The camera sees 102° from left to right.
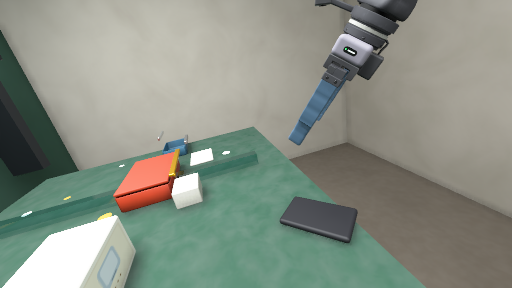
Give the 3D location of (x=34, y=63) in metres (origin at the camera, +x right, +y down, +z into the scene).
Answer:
(-1.600, -0.582, 1.517)

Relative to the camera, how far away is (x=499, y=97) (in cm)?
109.9

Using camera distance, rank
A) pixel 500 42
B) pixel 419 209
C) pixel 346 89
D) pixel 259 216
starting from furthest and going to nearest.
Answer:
pixel 346 89 → pixel 419 209 → pixel 500 42 → pixel 259 216

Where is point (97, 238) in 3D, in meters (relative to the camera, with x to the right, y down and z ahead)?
(-0.267, 0.159, 0.354)

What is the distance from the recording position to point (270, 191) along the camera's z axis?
0.56 metres

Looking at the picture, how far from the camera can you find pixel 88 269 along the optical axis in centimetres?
29.9

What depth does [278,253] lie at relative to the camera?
37.9cm

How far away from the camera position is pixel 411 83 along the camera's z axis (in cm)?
153.4

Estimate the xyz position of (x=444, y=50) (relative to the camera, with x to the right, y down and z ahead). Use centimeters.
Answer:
(115.0, -57.0, 128.1)

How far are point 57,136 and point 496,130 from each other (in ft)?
9.64

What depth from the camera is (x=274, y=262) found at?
0.36 metres

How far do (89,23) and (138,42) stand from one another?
12.81 inches

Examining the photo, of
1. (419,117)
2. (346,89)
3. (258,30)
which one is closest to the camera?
(419,117)

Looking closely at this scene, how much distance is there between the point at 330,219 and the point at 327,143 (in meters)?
2.11

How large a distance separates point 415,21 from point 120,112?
7.520 feet

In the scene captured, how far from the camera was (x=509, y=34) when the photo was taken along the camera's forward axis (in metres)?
1.01

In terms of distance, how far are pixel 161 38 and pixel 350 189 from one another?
1.92 m

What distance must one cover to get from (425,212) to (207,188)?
142.9 cm

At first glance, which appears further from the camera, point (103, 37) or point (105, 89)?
point (105, 89)

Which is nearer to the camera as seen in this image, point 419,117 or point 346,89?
point 419,117

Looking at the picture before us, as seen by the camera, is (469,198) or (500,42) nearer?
(500,42)

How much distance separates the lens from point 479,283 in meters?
0.92

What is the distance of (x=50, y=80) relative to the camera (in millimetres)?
1571
